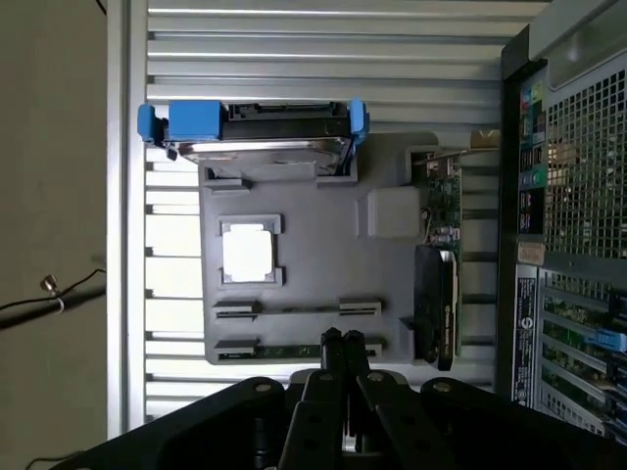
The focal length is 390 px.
Estimate the camera's range to point (231, 318). Reply in plain English.

The range from the camera to point (231, 318) is 35.0 cm.

What's the range from the camera to point (522, 378)? Reply in plain English.

Relative to the camera, point (522, 378) sits at a depth of 34.0 cm.

How far away does the ram at pixel (289, 350) sit from the point where this was shot? Reply in plain English.

The estimated depth of the ram at pixel (289, 350) from the camera is 35.1 cm.

distance from camera to point (48, 166)? Reply in plain English.

The depth of point (48, 166) is 115.5 cm.

Range to point (615, 280)? Reply in plain English.

Measured from the camera, point (615, 280) is 22.5 cm away.

How far is point (484, 189) from where the picture was taken? Reply in plain English.

The camera's distance to point (484, 189) comes out to 35.1 cm.

